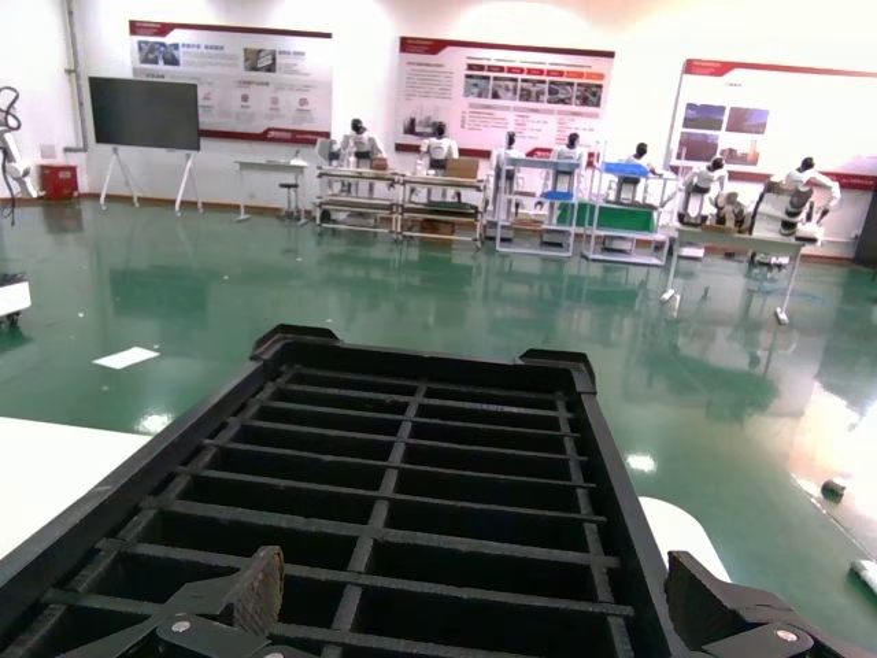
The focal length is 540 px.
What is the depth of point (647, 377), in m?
2.954
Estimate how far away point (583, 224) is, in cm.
607.9
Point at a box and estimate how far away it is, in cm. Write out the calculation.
Position in the image: (59, 181)
Opposite edges: (59, 165), (59, 199)
Span in the image = 199 - 165 = 34 px
True span: about 40.1 cm
Depth = focal length * true span / span in the image = 540 * 40.1 / 34 = 636.9 cm
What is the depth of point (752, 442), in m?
2.361
